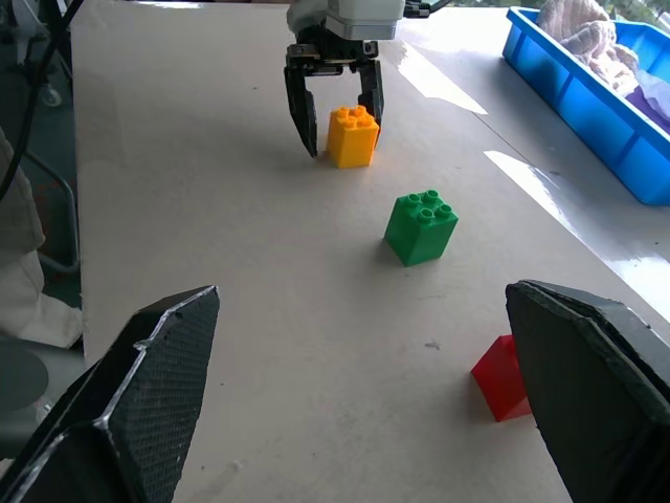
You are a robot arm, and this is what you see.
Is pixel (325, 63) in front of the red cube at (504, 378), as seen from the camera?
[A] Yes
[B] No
[B]
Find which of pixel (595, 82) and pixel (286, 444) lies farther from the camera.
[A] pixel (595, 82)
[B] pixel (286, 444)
[A]
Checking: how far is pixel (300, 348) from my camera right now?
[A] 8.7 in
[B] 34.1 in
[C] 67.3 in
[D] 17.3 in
[A]
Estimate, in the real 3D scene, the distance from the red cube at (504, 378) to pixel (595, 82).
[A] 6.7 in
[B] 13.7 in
[B]
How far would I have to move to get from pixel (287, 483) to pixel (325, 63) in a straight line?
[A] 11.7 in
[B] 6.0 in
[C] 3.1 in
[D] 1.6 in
[A]
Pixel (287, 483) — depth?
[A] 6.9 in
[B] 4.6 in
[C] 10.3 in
[A]
